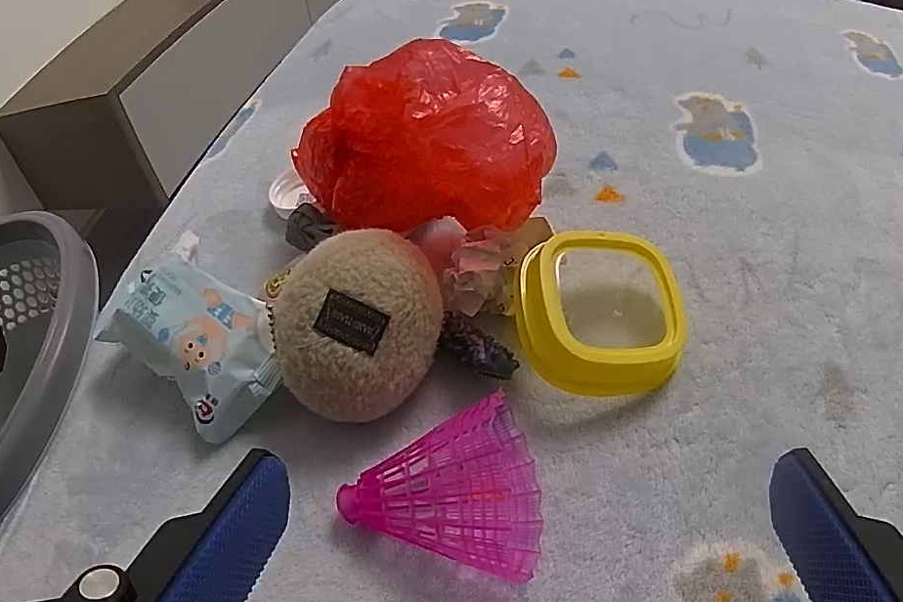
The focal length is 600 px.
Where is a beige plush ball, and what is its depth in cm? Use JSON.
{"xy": [357, 322], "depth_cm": 21.0}
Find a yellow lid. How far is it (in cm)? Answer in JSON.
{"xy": [601, 313], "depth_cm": 26.7}
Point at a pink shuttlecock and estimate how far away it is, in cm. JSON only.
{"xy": [464, 494], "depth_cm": 20.5}
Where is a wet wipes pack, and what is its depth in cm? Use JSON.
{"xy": [191, 337], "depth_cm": 22.1}
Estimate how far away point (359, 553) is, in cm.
20.1
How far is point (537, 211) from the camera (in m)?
0.311
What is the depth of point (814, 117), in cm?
36.5
